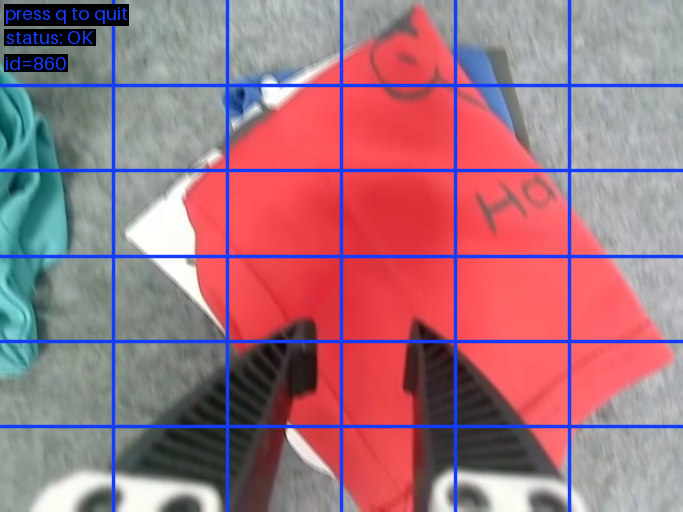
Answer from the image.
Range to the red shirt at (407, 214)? Around 17.7 cm
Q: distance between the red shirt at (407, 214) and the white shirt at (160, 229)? Around 9.7 cm
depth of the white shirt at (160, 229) Around 19.0 cm
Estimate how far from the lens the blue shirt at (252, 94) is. Around 20.3 cm
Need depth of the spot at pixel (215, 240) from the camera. Around 15.4 cm
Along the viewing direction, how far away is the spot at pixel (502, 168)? Around 18.9 cm
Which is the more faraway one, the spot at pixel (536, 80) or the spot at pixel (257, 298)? The spot at pixel (536, 80)
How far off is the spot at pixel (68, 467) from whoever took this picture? Around 21.7 cm
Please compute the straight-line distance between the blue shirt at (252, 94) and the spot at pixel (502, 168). Around 10.7 cm
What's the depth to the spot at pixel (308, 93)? Around 18.3 cm
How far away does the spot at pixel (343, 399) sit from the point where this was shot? Around 16.8 cm
